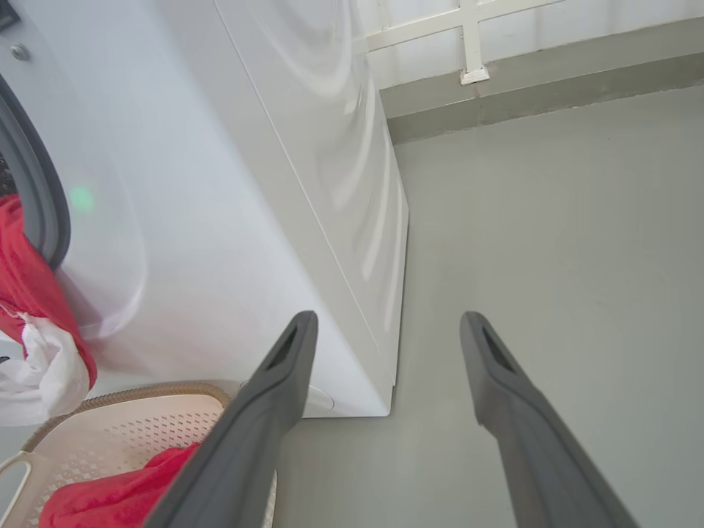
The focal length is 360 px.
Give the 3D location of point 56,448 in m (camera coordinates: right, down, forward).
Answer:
(-0.347, 0.217, 0.430)

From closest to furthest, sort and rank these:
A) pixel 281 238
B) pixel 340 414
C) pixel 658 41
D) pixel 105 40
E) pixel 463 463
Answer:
pixel 105 40
pixel 281 238
pixel 463 463
pixel 340 414
pixel 658 41

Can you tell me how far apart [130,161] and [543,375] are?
43.7 centimetres

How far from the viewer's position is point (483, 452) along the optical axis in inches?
14.35

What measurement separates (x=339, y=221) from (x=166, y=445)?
38.1cm

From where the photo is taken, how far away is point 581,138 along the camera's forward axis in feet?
2.27

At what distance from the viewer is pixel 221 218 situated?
0.747ft

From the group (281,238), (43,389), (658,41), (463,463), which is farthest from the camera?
(658,41)

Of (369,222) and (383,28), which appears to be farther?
(383,28)

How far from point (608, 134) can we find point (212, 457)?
2.834ft

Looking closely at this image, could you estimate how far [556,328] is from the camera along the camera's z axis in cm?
43.4

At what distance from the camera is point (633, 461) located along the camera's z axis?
31.2cm

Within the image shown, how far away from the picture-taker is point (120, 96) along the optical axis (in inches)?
7.15

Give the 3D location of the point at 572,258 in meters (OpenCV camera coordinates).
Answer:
(0.322, -0.007, 0.501)

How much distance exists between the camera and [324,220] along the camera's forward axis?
0.29 metres

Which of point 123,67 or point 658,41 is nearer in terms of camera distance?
point 123,67

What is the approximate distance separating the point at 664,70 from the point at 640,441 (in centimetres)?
79.8

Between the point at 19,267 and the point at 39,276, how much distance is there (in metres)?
0.01

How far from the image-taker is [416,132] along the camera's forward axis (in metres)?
0.88

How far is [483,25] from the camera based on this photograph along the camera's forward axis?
0.89 meters

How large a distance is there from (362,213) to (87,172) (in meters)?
0.24

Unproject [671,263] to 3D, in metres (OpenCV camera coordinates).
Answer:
(0.423, 0.000, 0.439)

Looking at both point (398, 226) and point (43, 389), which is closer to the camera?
point (43, 389)
